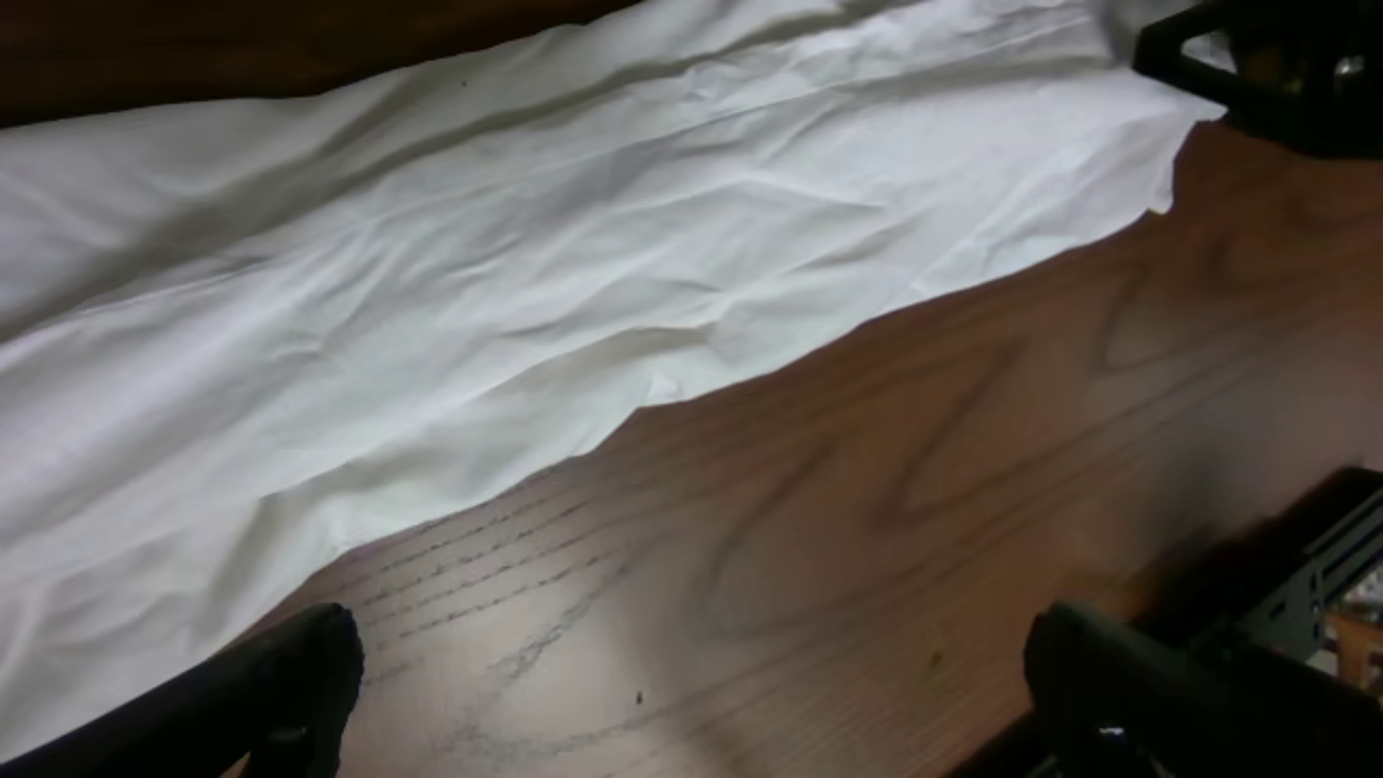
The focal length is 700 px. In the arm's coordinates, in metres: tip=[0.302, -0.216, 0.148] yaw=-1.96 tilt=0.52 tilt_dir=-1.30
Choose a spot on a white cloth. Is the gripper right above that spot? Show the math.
White cloth: pixel (357, 290)
Spot straight below the gripper: (510, 439)
Offset right in the picture ≈ -0.041 m
Offset up in the picture ≈ 0.046 m
Picture right, in the arm's axes = (cos(yaw), sin(yaw)) = (cos(-1.96), sin(-1.96)) = (-0.379, -0.925)
Picture up, in the arm's axes = (-sin(yaw), cos(yaw)) = (0.925, -0.379)
Move = offset right * picture right + offset up * picture up = -0.041 * (-0.379, -0.925) + 0.046 * (0.925, -0.379) = (0.058, 0.020) m
New position = tip + move = (0.302, -0.216) + (0.058, 0.020) = (0.360, -0.196) m
Length of the move = sqrt(0.058^2 + 0.020^2) = 0.061 m
Lined up (within 0.02 m)? 0.061 >= 0.02, so no
